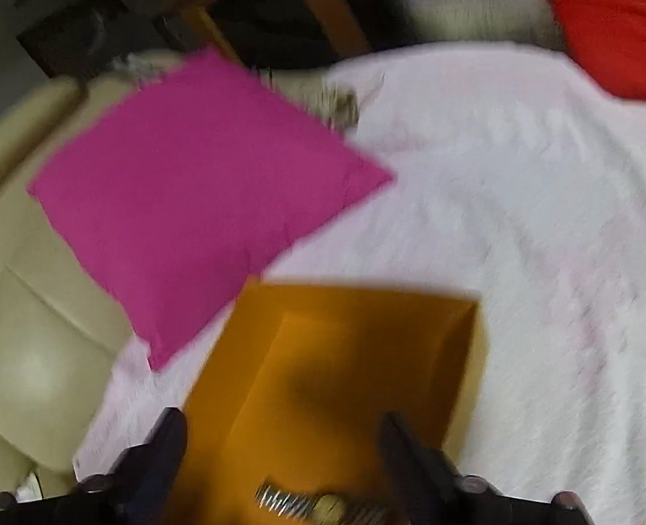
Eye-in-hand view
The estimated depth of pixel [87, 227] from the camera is 37cm.
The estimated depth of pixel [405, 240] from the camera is 35cm.
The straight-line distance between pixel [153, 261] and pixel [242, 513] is 28cm.
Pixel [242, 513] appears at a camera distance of 22cm.
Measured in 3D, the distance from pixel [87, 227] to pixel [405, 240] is 37cm.
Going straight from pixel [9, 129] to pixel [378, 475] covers 79cm.
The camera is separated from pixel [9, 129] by 44cm.
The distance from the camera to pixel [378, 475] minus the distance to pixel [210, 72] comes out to -26cm.
